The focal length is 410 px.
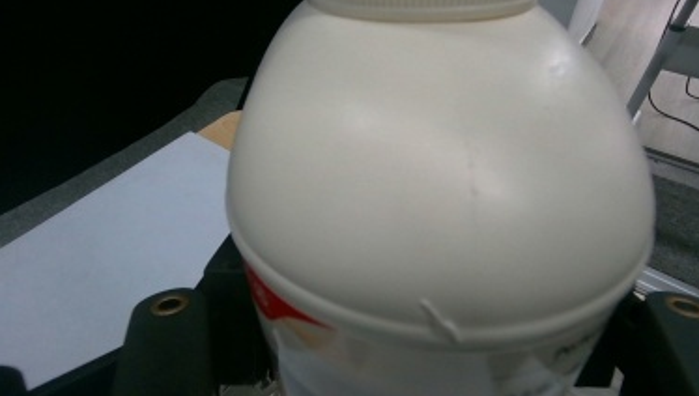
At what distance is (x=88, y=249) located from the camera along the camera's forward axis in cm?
36.2

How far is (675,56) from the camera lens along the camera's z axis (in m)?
1.203

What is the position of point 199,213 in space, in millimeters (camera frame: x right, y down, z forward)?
(-141, 15, 387)

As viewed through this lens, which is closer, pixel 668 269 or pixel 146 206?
pixel 146 206

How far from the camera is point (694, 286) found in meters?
0.999

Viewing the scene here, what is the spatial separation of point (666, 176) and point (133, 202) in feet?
4.901

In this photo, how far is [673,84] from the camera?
1.591 m

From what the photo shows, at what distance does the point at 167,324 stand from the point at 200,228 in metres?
0.325

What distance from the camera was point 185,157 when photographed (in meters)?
0.442

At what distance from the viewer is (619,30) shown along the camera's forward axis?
196.5 cm

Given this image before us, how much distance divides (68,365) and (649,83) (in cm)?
158.5

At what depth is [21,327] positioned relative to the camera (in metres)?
0.312

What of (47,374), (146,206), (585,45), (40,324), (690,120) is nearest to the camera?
(47,374)

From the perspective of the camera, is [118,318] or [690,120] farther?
[690,120]

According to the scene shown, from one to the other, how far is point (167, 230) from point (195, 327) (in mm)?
338

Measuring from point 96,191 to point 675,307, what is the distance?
465mm

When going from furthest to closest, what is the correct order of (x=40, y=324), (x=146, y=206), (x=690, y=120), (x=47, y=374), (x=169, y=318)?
1. (x=690, y=120)
2. (x=146, y=206)
3. (x=40, y=324)
4. (x=47, y=374)
5. (x=169, y=318)

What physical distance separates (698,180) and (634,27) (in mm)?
1130

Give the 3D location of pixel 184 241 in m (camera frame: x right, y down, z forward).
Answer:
(-0.146, 0.039, 0.364)

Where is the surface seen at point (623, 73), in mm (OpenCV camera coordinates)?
(1173, -532, 1698)

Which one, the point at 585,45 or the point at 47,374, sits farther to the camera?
the point at 585,45

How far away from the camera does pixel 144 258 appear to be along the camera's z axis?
35.2 centimetres

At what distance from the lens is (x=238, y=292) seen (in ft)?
0.258
